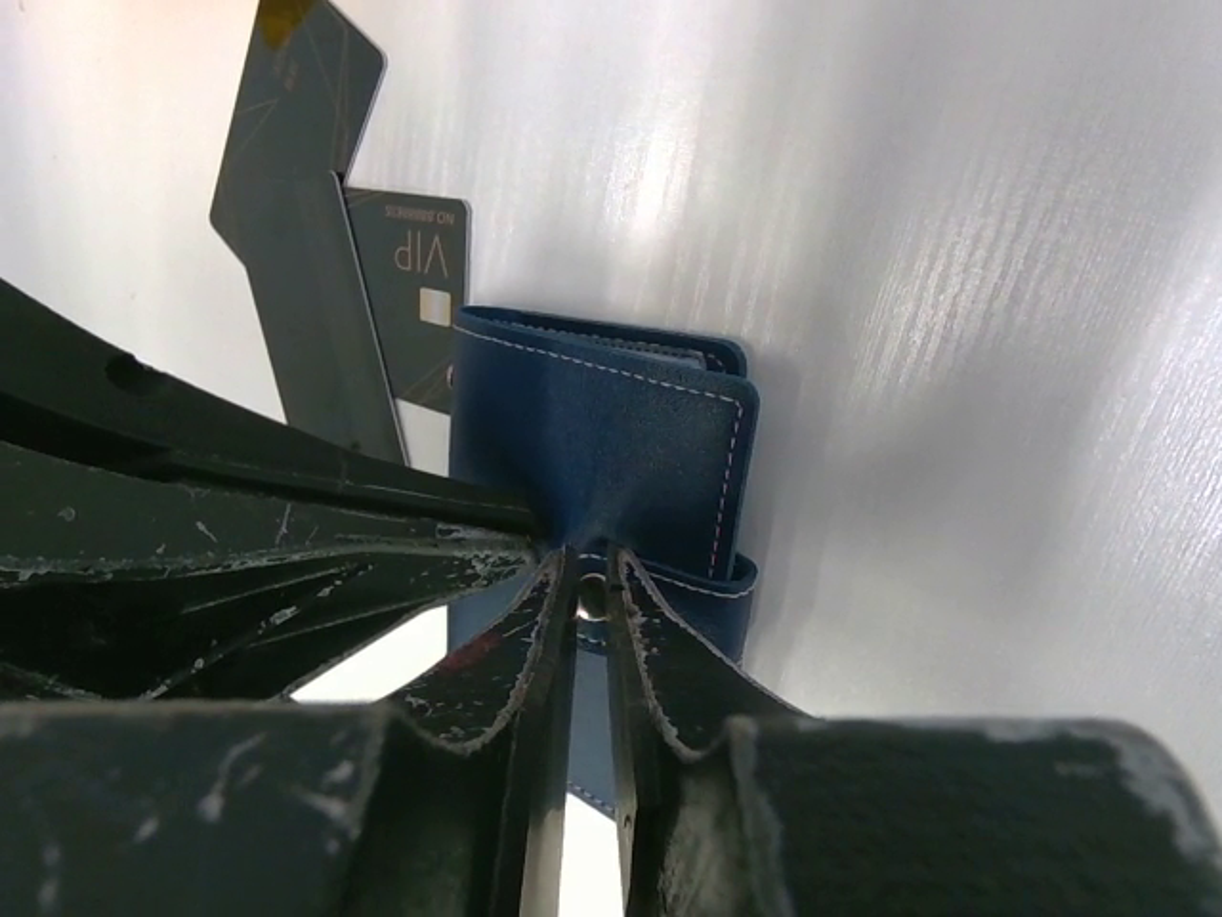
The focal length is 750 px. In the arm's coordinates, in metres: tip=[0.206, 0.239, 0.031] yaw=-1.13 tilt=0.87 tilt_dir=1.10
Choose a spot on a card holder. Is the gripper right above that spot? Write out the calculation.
Card holder: at (617, 425)
Going straight down, the gripper lands at: (650, 539)
Offset right in the picture ≈ -0.001 m
Offset up in the picture ≈ 0.027 m
Picture right, in the arm's axes = (cos(yaw), sin(yaw)) = (cos(-1.13), sin(-1.13)) = (0.427, -0.904)
Picture up, in the arm's axes = (-sin(yaw), cos(yaw)) = (0.904, 0.427)
Move = offset right × picture right + offset up × picture up = -0.001 × (0.427, -0.904) + 0.027 × (0.904, 0.427) = (0.024, 0.012) m
Target = tip + move = (0.206, 0.239) + (0.024, 0.012) = (0.230, 0.251) m
Distance to move = √(0.024² + 0.012²) = 0.027 m
Lined up (within 0.02 m)? 0.027 ≥ 0.02, so no
